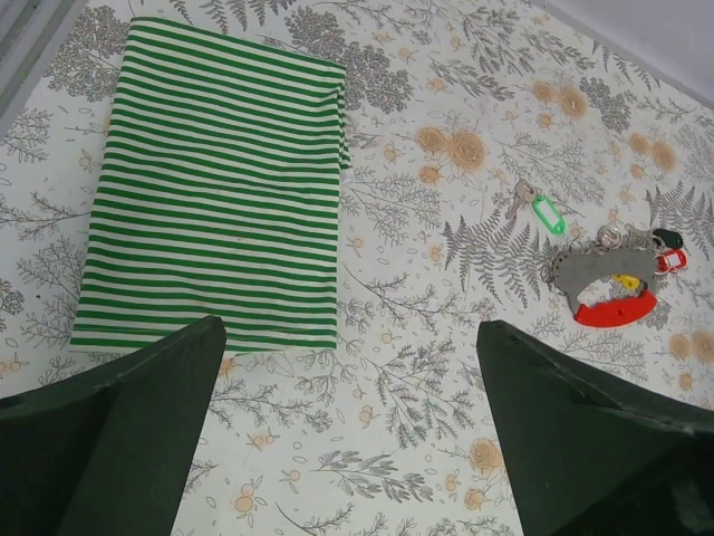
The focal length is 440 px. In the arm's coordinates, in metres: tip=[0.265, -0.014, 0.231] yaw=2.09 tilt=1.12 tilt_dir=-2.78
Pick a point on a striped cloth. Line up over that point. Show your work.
Striped cloth: pixel (214, 212)
Going straight down, the gripper lands at: (271, 353)
Offset right in the picture ≈ -0.049 m
Offset up in the picture ≈ 0.111 m
Picture right, in the arm's axes = (cos(yaw), sin(yaw)) = (cos(2.09), sin(2.09)) = (-0.496, 0.868)
Picture up, in the arm's axes = (-sin(yaw), cos(yaw)) = (-0.868, -0.496)
Move = offset right × picture right + offset up × picture up = -0.049 × (-0.496, 0.868) + 0.111 × (-0.868, -0.496) = (-0.072, -0.098) m
New position = tip + move = (0.265, -0.014) + (-0.072, -0.098) = (0.193, -0.112) m
Distance to move = √((-0.072)² + (-0.098)²) = 0.122 m
Lined up already (within 0.02 m)? 0.122 ≥ 0.02, so no
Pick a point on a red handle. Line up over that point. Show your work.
Red handle: pixel (616, 313)
Going straight down, the gripper lands at: (271, 353)
Offset right in the picture ≈ 0.369 m
Offset up in the picture ≈ 0.046 m
Picture right, in the arm's axes = (cos(yaw), sin(yaw)) = (cos(2.09), sin(2.09)) = (-0.496, 0.868)
Picture up, in the arm's axes = (-sin(yaw), cos(yaw)) = (-0.868, -0.496)
Move = offset right × picture right + offset up × picture up = 0.369 × (-0.496, 0.868) + 0.046 × (-0.868, -0.496) = (-0.223, 0.297) m
New position = tip + move = (0.265, -0.014) + (-0.223, 0.297) = (0.042, 0.283) m
Distance to move = √((-0.223)² + 0.297²) = 0.371 m
Lined up already (within 0.02 m)? 0.371 ≥ 0.02, so no
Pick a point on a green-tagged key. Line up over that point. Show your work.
Green-tagged key: pixel (543, 207)
Going straight down, the gripper lands at: (271, 353)
Offset right in the picture ≈ 0.285 m
Offset up in the picture ≈ 0.158 m
Picture right, in the arm's axes = (cos(yaw), sin(yaw)) = (cos(2.09), sin(2.09)) = (-0.496, 0.868)
Picture up, in the arm's axes = (-sin(yaw), cos(yaw)) = (-0.868, -0.496)
Move = offset right × picture right + offset up × picture up = 0.285 × (-0.496, 0.868) + 0.158 × (-0.868, -0.496) = (-0.279, 0.169) m
New position = tip + move = (0.265, -0.014) + (-0.279, 0.169) = (-0.014, 0.155) m
Distance to move = √((-0.279)² + 0.169²) = 0.326 m
Lined up already (within 0.02 m)? 0.326 ≥ 0.02, so no
